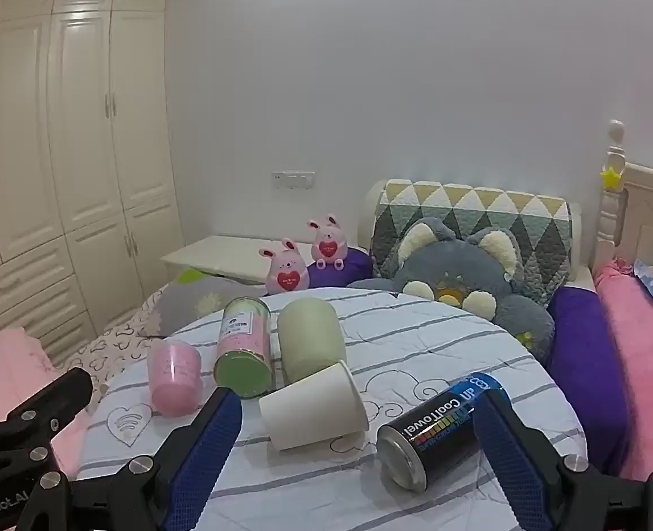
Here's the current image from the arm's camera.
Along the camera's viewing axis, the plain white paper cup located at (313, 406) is 28.9 cm out.
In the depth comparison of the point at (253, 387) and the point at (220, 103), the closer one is the point at (253, 387).
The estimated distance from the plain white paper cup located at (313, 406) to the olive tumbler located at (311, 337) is 9.9 cm.
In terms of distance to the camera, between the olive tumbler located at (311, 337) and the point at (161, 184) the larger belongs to the point at (161, 184).
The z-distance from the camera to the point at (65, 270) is 151.2 cm.
